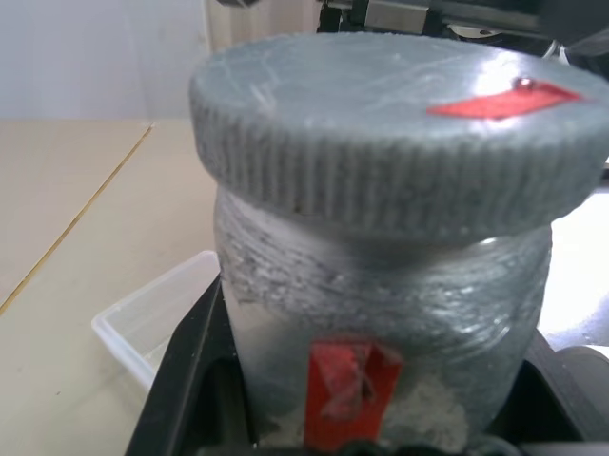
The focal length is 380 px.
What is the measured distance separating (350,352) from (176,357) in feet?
0.094

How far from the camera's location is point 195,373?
5.9 centimetres

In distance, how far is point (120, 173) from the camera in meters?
0.457

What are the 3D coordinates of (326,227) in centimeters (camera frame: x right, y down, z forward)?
(0.3, 0.0, 5.2)

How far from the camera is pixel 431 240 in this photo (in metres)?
0.051

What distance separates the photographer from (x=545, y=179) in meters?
0.047

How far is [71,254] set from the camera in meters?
0.336

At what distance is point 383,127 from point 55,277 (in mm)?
347

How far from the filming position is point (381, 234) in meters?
0.051

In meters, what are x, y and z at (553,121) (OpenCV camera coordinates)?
(0.033, -0.014, 0.049)

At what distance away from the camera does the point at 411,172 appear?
4.6 centimetres

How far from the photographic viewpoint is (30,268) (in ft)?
1.052

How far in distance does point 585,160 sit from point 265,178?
0.043 metres

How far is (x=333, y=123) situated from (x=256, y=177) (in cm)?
1.3

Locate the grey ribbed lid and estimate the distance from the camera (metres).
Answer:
(399, 123), 0.047 metres
